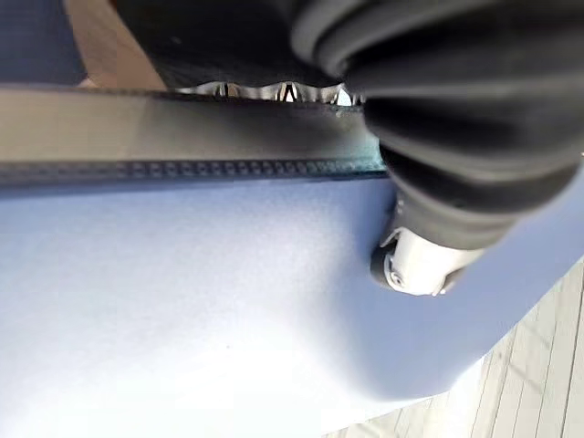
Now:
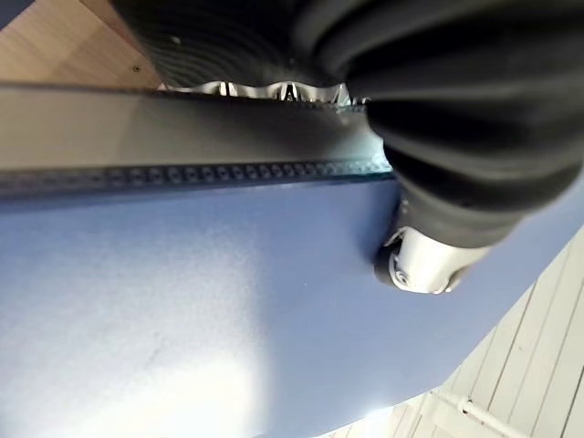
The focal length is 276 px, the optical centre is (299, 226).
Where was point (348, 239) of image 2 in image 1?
moved
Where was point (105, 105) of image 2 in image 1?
moved
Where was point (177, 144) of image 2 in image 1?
moved
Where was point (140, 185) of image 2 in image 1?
moved
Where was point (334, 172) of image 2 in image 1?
moved
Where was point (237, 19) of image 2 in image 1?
on the gripper
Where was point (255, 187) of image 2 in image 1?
moved
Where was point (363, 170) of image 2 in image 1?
moved
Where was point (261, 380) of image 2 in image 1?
out of view
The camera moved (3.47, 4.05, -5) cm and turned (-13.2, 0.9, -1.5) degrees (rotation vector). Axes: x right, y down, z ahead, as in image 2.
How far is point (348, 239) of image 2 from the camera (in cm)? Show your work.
Same point in image 1: it moved, so can't triangulate
Estimated depth ≈ 8.7 cm
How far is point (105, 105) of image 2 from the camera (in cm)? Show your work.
Same point in image 1: it moved, so can't triangulate
Estimated depth ≈ 6.8 cm
